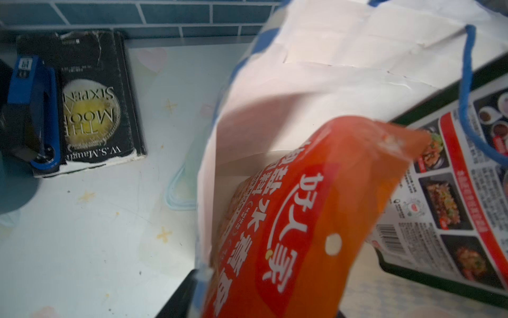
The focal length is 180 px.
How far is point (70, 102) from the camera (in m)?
0.28
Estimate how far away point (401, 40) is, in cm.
10.9
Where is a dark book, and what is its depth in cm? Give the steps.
Location: (101, 129)
Opposite edges: (71, 32), (91, 167)
Span in pixels = √((91 − 71)² + (167 − 32)²) = 136 px
True span ≈ 21.6 cm
Depth = focal length × true span / span in pixels = 180 × 21.6 / 136 = 28.6 cm
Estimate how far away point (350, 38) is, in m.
0.10
